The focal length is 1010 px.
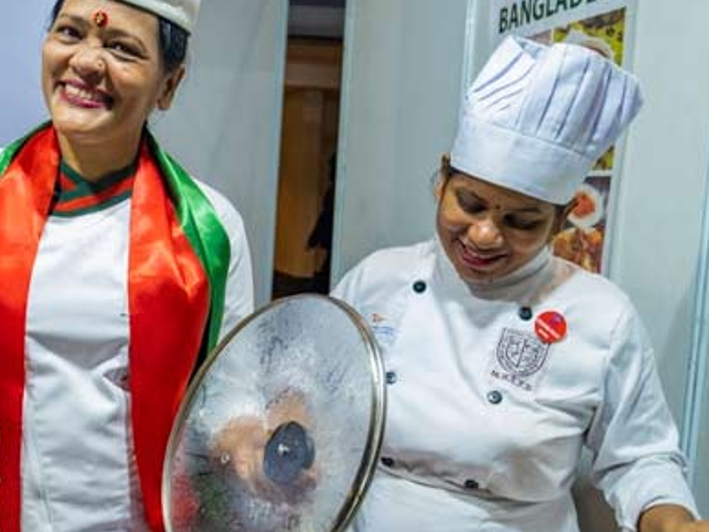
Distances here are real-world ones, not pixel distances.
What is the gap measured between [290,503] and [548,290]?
1122mm

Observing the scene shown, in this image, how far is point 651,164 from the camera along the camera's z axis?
2.33m

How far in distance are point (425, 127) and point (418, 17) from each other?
1.34 feet

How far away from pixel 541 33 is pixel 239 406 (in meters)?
1.95

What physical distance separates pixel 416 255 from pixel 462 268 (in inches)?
7.3

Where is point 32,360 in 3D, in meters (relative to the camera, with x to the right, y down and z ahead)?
(-0.52, 0.15, 1.58)

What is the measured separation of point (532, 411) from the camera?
1868 mm

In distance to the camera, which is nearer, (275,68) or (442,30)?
(442,30)

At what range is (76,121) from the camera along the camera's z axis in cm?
153

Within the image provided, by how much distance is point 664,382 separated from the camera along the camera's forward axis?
2.29 metres

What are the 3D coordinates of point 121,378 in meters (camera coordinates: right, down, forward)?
(-0.38, 0.18, 1.62)

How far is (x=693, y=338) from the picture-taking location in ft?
7.24

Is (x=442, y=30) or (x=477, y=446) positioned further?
(x=442, y=30)

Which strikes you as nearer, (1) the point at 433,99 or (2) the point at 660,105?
(2) the point at 660,105

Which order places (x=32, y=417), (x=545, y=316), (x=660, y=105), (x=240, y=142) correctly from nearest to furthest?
(x=32, y=417)
(x=545, y=316)
(x=660, y=105)
(x=240, y=142)

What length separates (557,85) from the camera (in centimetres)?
189

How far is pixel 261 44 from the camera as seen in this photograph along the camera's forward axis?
4.20m

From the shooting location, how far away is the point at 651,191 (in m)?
2.33

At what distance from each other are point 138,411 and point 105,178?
1.31ft

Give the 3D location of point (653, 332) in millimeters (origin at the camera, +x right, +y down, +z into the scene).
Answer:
(647, 151, 2338)

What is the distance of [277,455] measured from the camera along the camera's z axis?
3.24ft

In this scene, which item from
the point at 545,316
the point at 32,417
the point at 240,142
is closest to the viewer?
the point at 32,417

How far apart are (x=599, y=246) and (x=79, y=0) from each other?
1.38m
